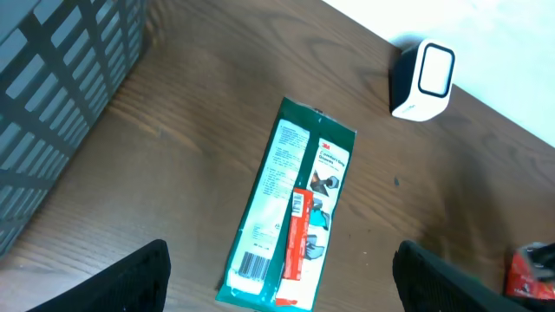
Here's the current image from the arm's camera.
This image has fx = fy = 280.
Increasing the gripper's distance from the white barcode label at (255, 263) requires a lateral move to the right.
Horizontally, the gripper falls on this side of the green pack at (309, 147) in the photo: left
Toward the green pack at (309, 147), the white barcode label at (255, 263) must move in the image in this vertical direction: up.
